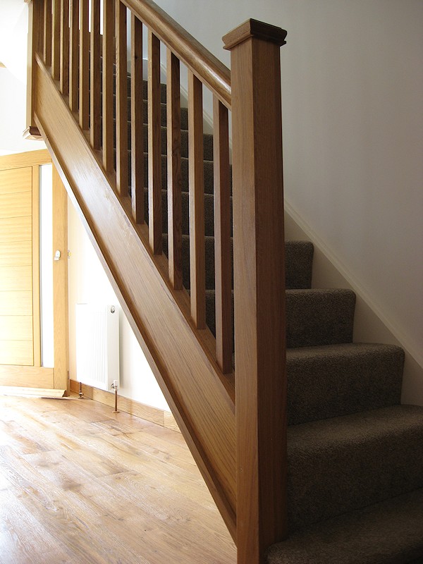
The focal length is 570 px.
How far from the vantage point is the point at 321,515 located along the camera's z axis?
4.84 ft

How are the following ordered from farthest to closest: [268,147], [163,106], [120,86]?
[163,106] → [120,86] → [268,147]

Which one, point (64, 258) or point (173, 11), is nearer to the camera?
point (173, 11)

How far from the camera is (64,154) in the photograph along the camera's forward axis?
8.36 ft

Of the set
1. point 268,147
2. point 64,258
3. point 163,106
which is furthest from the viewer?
point 64,258

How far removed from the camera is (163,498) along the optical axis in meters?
2.41

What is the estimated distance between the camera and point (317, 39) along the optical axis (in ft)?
8.09

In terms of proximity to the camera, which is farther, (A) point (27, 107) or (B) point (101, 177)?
(A) point (27, 107)

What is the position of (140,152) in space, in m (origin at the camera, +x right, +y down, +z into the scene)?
(-0.24, -0.43, 1.90)

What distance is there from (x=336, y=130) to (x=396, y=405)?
114cm

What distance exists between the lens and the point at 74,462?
2.94 metres

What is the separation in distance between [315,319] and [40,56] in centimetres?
194

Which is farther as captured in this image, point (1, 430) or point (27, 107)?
point (1, 430)

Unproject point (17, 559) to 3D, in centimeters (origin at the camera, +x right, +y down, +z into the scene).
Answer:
(-65, 92, 189)

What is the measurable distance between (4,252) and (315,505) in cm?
407

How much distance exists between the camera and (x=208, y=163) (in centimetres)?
262

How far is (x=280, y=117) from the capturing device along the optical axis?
138 centimetres

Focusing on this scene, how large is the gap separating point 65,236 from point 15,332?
928 mm

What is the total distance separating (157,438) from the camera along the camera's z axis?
3357 mm

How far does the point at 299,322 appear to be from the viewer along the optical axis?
204 centimetres

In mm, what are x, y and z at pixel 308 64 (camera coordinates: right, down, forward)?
(432, -970, 2529)

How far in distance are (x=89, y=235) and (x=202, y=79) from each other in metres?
0.94

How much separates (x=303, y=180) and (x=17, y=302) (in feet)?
10.1
